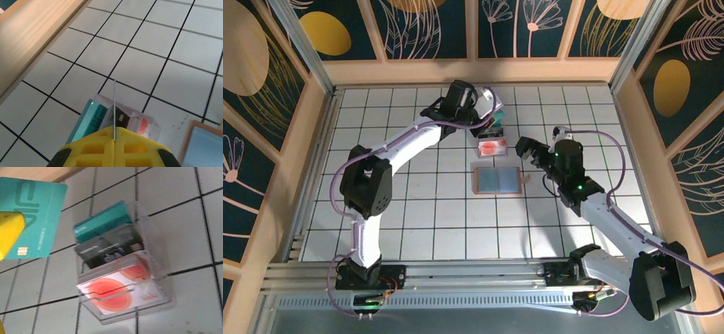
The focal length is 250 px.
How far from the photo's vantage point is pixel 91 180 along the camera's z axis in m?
0.50

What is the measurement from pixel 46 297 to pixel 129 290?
0.20 meters

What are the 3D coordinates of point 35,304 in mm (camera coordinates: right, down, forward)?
(-132, 95, 436)

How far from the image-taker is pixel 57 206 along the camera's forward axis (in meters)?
0.21

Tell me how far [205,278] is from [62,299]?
22.9 centimetres

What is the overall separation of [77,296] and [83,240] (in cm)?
9.7

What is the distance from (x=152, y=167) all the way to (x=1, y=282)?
0.40m

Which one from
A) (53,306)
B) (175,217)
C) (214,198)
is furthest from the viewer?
(53,306)

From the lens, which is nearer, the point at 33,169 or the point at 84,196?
the point at 84,196

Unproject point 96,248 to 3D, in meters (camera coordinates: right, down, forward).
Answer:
(-0.019, -0.003, 0.309)

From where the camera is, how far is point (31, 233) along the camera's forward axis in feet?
0.73

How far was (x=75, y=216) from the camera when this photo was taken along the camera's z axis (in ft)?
1.57

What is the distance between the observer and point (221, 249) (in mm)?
270

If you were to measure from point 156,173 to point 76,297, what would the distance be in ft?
0.77

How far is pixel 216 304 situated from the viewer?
0.25 m

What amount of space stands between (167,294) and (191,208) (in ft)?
0.40

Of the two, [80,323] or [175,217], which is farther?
[80,323]

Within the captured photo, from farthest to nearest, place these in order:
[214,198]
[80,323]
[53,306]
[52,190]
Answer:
[53,306] > [80,323] > [214,198] > [52,190]

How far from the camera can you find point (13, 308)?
0.47 metres

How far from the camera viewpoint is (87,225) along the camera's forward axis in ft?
1.06

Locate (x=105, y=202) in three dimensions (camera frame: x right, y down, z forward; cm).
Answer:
(-1.1, -8.7, 44.1)

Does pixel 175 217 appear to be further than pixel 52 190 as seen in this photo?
Yes

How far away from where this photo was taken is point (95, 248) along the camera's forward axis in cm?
31.0
